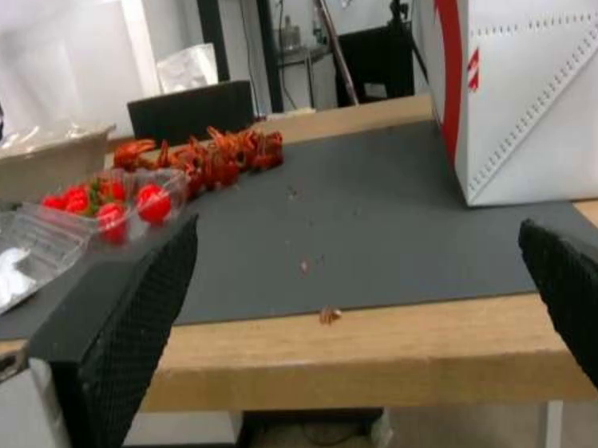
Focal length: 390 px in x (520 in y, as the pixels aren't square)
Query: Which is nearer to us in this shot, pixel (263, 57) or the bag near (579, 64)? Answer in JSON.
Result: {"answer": "bag near (579, 64)"}
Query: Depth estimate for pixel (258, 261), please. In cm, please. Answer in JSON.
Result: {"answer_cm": 28.2}
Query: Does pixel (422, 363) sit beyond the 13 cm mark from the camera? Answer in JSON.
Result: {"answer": true}
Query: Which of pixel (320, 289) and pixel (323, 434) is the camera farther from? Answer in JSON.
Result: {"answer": "pixel (323, 434)"}
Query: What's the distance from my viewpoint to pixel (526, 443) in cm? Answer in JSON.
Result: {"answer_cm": 106.2}
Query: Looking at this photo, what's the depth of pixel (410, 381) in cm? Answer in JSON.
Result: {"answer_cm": 16.4}
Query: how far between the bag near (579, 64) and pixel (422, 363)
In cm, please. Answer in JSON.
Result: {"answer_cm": 19.5}
